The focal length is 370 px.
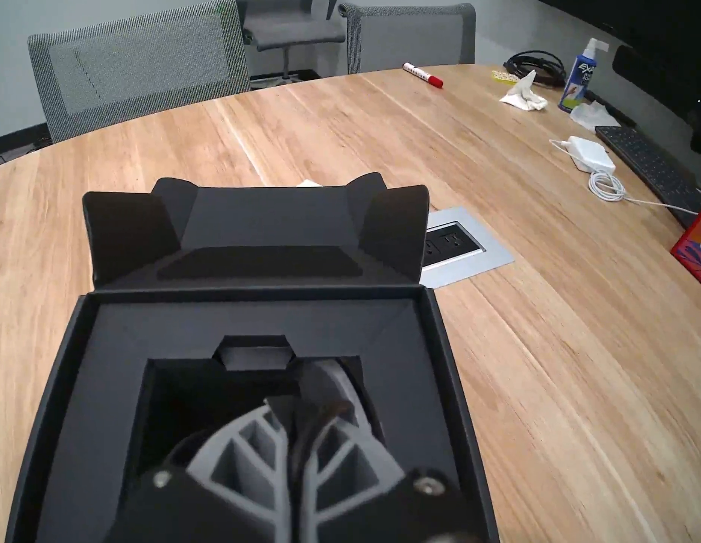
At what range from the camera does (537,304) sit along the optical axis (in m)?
0.452

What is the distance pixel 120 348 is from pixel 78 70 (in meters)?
0.765

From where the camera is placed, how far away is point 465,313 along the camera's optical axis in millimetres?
430

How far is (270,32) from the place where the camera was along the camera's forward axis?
6.029ft

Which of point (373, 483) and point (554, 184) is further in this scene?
point (554, 184)

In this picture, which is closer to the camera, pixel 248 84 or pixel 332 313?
pixel 332 313

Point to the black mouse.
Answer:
[334, 396]

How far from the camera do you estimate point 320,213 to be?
0.504m

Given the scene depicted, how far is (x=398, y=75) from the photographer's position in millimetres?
910

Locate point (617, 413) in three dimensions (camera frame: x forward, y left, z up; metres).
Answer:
(0.364, -0.287, -0.144)

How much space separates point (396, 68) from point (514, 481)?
0.999 m

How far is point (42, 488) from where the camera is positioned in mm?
133

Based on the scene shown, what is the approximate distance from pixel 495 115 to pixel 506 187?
28.4 cm

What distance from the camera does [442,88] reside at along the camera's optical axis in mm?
881

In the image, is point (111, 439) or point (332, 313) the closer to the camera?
point (111, 439)

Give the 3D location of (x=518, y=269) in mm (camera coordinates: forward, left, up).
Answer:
(490, -219, 4)

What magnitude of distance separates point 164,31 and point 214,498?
0.897 meters

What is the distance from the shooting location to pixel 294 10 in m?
2.071
